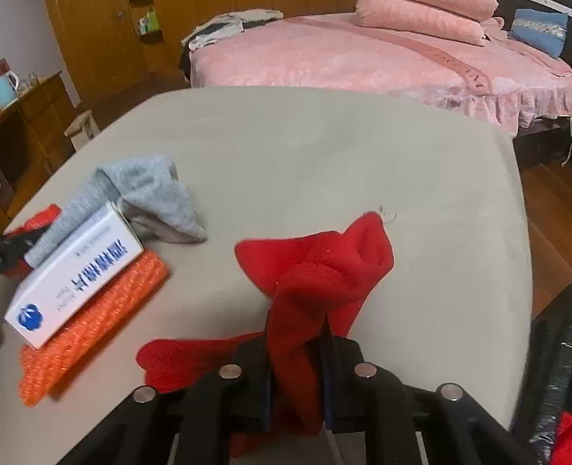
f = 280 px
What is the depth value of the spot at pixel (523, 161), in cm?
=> Approximately 83.4 cm.
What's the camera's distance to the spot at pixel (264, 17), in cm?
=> It's 138.6 cm away.
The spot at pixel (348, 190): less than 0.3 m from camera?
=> yes
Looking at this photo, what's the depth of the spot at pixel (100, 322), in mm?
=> Approximately 130 mm.
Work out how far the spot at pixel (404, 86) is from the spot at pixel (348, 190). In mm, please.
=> 491 mm
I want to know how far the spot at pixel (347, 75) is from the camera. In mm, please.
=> It's about 525 mm away.
